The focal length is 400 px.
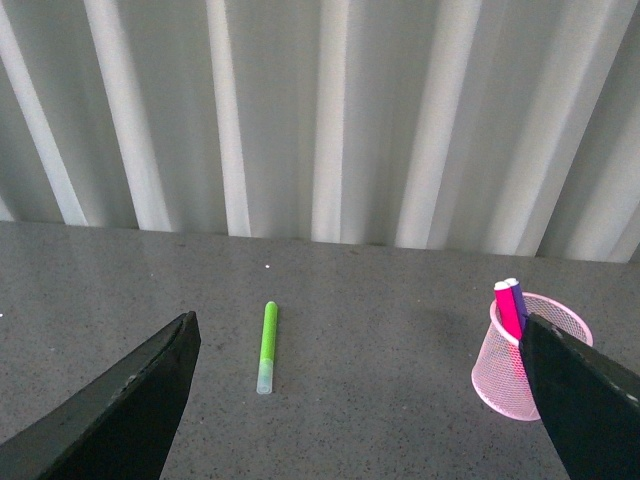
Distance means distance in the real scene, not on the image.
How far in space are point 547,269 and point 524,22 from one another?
14.44 inches

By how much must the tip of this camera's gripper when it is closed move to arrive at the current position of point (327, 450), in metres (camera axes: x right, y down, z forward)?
(-0.002, 0.166, 0.261)

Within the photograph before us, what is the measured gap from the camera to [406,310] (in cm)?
53.5

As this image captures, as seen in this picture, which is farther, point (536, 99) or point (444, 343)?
point (536, 99)

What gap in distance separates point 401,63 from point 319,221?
266mm

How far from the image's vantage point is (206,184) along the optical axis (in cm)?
68.1

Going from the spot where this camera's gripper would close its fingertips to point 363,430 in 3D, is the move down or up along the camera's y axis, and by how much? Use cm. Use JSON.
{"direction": "down", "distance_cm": 15.6}

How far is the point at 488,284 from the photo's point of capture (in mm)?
596

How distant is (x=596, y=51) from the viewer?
49.3 centimetres

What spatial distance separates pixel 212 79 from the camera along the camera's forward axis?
575mm

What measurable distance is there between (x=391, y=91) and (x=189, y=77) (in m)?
0.29

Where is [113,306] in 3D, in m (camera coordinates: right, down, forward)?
(-0.270, 0.080, 0.520)

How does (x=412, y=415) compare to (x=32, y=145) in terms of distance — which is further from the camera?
(x=32, y=145)

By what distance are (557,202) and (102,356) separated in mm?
687

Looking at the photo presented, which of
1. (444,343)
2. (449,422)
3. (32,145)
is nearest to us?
(449,422)

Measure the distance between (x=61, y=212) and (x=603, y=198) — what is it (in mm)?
898

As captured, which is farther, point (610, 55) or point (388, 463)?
point (610, 55)

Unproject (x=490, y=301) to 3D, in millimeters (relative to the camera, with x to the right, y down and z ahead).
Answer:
(241, 79, 560)

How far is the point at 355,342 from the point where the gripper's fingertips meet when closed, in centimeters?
39.3

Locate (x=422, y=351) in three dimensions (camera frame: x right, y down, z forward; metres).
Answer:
(0.122, 0.126, 0.474)

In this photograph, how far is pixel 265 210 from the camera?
0.67 metres

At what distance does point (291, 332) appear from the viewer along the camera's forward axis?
0.49 metres

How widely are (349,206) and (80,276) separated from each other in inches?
16.23

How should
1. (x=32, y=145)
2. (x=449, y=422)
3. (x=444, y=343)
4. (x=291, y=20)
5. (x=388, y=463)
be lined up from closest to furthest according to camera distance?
1. (x=388, y=463)
2. (x=449, y=422)
3. (x=444, y=343)
4. (x=291, y=20)
5. (x=32, y=145)

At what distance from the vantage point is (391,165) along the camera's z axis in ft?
2.06

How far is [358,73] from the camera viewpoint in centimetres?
52.5

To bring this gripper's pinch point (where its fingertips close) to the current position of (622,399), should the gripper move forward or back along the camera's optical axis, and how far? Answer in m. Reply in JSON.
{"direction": "back", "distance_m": 0.032}
